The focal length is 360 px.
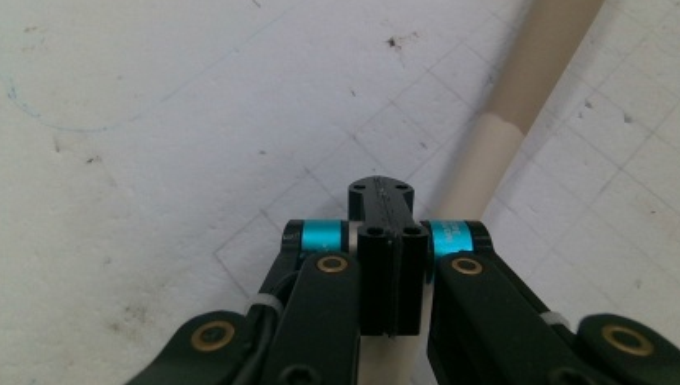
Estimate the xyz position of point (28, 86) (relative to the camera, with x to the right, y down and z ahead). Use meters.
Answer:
(-0.114, -0.039, 0.131)

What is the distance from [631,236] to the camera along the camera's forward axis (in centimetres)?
11.2

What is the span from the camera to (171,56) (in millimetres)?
135

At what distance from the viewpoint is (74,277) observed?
10.9cm

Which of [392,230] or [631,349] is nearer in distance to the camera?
[631,349]

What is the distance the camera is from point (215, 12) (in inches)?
5.56

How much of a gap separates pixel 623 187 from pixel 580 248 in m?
0.03

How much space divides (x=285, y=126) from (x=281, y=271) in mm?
65

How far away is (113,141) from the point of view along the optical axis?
12.3cm

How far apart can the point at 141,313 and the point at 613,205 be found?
0.15 metres

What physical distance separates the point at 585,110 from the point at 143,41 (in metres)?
0.17

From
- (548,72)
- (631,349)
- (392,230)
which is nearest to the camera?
(631,349)

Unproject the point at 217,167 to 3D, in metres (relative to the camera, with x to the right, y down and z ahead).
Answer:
(-0.041, -0.008, 0.120)

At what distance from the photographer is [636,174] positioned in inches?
4.67

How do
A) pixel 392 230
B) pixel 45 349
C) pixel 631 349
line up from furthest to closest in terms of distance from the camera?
1. pixel 45 349
2. pixel 392 230
3. pixel 631 349

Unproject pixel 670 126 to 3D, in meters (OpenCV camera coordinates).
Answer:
(0.118, -0.023, 0.124)

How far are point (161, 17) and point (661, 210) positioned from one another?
7.62 inches

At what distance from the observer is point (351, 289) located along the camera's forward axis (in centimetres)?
6.1

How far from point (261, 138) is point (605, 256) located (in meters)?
0.12

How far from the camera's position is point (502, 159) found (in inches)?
4.73

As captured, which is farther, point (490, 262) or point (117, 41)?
point (117, 41)

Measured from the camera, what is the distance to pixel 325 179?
11.9cm

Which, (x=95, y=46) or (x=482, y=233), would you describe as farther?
(x=95, y=46)
